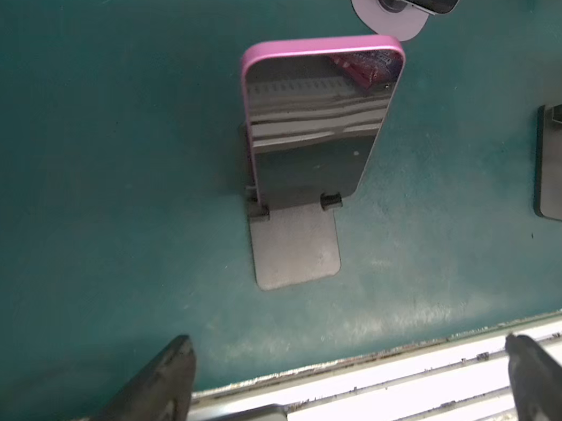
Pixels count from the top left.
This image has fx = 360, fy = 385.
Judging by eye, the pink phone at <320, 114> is 17.2 cm from the camera.
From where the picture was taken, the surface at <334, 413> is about 30.7 cm away.
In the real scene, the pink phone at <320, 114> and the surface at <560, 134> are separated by 31.2 cm, point to point.
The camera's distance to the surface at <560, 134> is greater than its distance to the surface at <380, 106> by 15.2 cm.
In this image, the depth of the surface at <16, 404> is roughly 29.6 cm.
